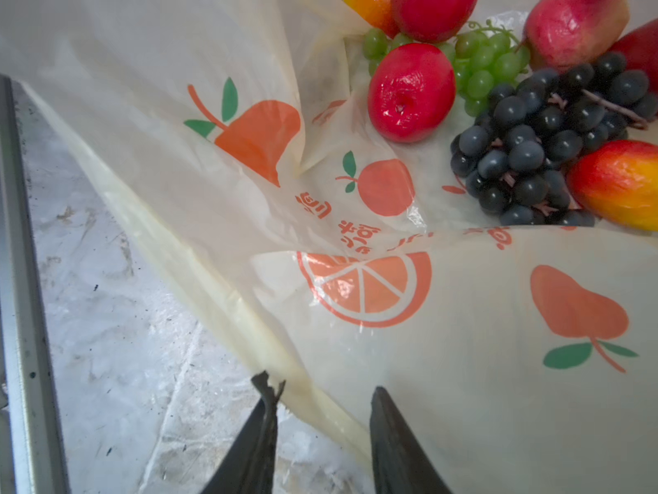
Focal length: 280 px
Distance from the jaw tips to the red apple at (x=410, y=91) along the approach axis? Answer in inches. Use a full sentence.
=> Projected onto the approach axis, the distance from the fingertips to the red apple at (x=410, y=91) comes to 6 inches.
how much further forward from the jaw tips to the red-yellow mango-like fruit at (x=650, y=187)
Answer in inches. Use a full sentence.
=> Ignoring sideways offset, the red-yellow mango-like fruit at (x=650, y=187) is ahead of the fingertips along the gripper's pointing direction by 4 inches.
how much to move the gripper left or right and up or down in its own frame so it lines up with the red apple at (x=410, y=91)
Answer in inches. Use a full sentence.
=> The alignment correction needed for the red apple at (x=410, y=91) in gripper coordinates is 2 inches to the right and 4 inches up.
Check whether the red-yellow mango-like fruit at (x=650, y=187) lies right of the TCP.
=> Yep
